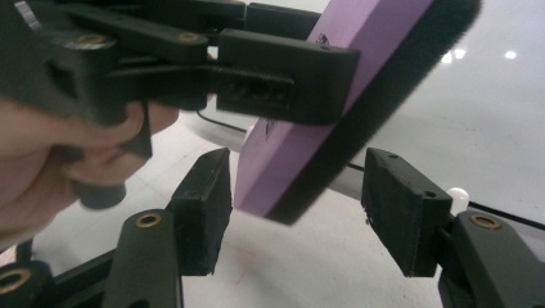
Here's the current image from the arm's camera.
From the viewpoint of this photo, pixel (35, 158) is 9.5 centimeters away.
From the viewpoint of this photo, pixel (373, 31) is 7.0 centimeters away.
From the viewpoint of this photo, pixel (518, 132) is 15.1 centimeters away.
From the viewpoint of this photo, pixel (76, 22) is 6.3 centimeters away.
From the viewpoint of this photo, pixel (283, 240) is 20.1 centimeters away.
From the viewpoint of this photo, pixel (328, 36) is 9.4 centimeters away.
